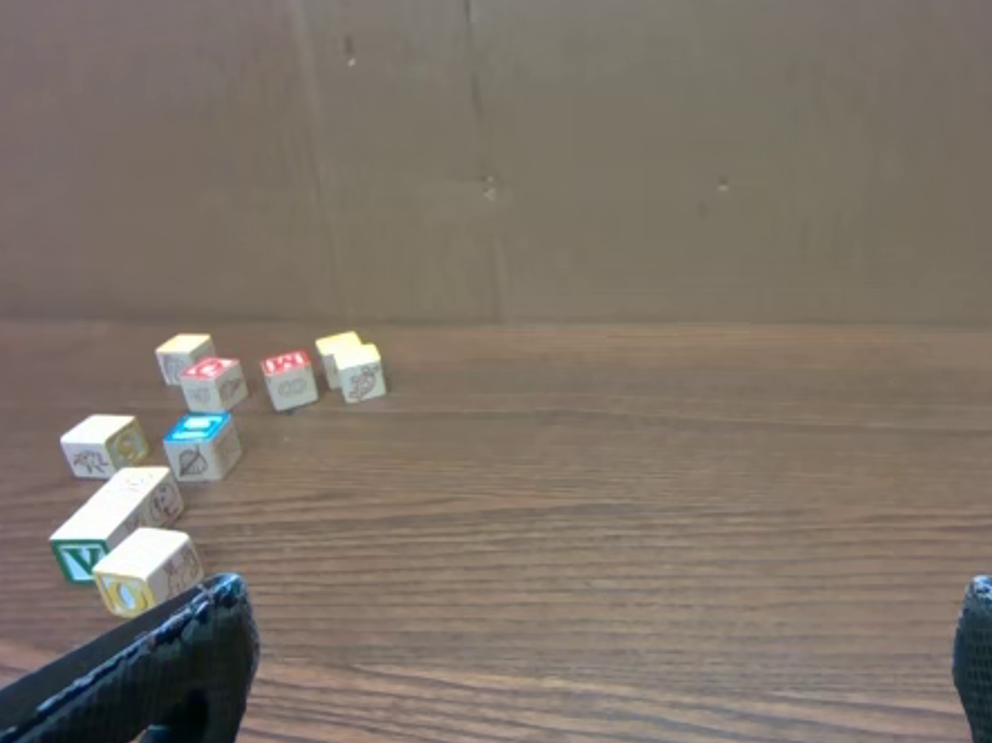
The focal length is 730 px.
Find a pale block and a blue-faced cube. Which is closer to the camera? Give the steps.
Pale block: pixel (186, 350), depth: about 54.9 cm
Blue-faced cube: pixel (200, 441), depth: about 43.1 cm
Compare the depths: 43.1 < 54.9
Answer: blue-faced cube
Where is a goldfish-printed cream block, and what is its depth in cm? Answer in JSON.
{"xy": [106, 444], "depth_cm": 43.8}
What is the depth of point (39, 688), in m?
0.06
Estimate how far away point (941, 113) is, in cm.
52.6
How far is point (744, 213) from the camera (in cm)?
57.6
